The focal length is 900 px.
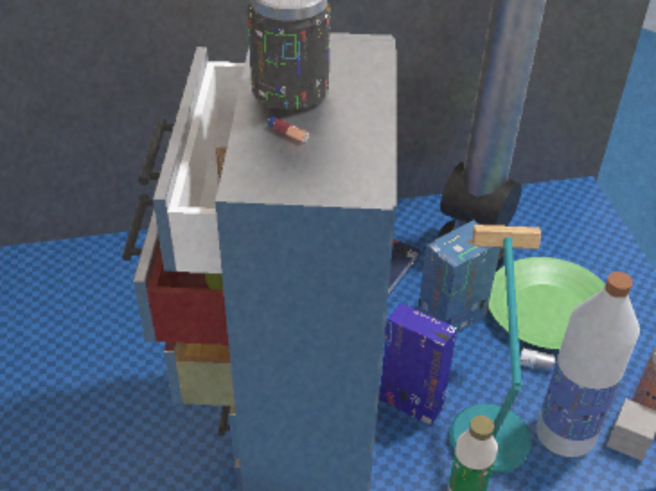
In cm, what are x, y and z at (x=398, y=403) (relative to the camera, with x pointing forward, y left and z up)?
(131.5, -10.4, -23.5)

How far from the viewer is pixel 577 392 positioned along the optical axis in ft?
3.853

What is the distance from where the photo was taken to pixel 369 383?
971mm

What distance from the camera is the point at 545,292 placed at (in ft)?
4.952

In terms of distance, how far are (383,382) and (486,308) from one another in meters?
0.248

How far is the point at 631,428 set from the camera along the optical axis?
123.7 centimetres

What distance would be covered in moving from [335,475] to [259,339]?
261 millimetres

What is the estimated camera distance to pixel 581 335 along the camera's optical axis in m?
1.122

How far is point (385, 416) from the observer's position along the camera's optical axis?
1313 mm

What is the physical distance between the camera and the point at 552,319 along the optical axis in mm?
1463

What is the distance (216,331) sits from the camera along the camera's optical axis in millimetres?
956

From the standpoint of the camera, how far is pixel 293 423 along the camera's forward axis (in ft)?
3.366

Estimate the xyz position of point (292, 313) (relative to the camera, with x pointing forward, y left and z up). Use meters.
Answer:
(0.903, 0.036, -0.070)

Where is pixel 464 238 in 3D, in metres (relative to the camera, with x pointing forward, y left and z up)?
(1.362, -0.207, 0.010)
